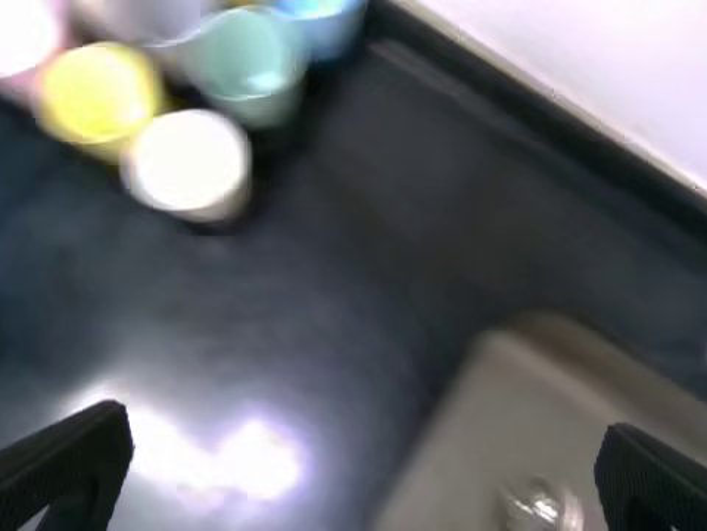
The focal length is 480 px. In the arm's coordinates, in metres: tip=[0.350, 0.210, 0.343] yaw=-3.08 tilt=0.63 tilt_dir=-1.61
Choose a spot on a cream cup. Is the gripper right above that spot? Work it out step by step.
Cream cup: pixel (192, 164)
Spot straight below the gripper: (335, 359)
Gap right in the picture ≈ -0.111 m
Gap up in the picture ≈ 0.141 m
Picture right, in the arm's axes = (cos(yaw), sin(yaw)) = (cos(-3.08), sin(-3.08)) = (-0.998, -0.062)
Picture up, in the arm's axes = (-sin(yaw), cos(yaw)) = (0.062, -0.998)
Move = gap right × picture right + gap up × picture up = -0.111 × (-0.998, -0.062) + 0.141 × (0.062, -0.998) = (0.120, -0.134) m
Goal = tip + move = (0.350, 0.210) + (0.120, -0.134) = (0.470, 0.076) m
Length of the move = √(0.120² + (-0.134)²) = 0.180 m
Lined up (within 0.02 m)? 0.180 ≥ 0.02, so no
